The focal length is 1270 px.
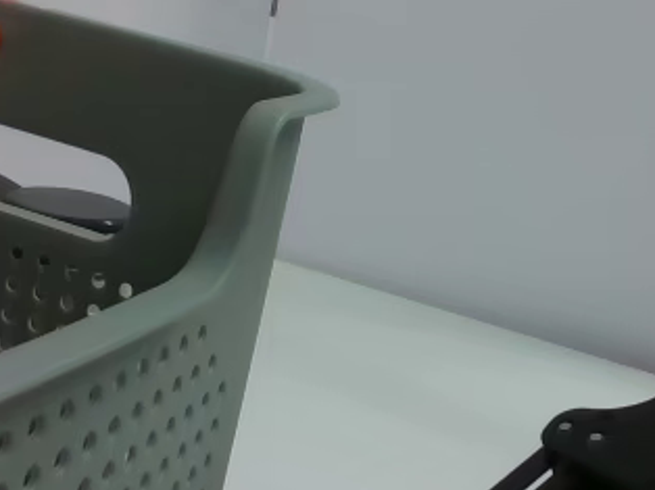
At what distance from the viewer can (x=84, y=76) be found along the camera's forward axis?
37.4 centimetres

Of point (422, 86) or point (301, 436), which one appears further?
point (422, 86)

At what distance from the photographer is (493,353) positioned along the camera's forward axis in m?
0.779

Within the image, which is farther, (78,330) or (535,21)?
(535,21)

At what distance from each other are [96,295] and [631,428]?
15.9 centimetres

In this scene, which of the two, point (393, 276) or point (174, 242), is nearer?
point (174, 242)

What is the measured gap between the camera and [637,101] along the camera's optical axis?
813mm

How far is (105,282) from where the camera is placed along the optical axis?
379 millimetres

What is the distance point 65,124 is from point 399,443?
0.293 meters

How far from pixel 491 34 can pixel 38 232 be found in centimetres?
49.8

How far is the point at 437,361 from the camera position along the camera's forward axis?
0.745 metres

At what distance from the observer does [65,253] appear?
385mm

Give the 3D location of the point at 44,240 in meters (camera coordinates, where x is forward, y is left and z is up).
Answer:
(0.388, 0.086, 0.001)

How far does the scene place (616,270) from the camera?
835 millimetres

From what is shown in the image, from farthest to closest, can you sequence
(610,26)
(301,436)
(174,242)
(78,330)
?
(610,26)
(301,436)
(174,242)
(78,330)

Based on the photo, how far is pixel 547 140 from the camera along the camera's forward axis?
0.832 m

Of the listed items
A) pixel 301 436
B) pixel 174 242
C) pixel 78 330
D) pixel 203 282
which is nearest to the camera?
pixel 78 330

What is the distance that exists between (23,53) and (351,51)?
491 mm

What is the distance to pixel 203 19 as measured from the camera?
0.786 meters

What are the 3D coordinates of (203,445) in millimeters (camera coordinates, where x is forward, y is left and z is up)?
(308, 30, -49)

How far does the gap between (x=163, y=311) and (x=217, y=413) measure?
72mm

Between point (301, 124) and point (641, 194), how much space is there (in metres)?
0.553

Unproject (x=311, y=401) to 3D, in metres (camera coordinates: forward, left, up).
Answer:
(0.645, 0.008, -0.080)
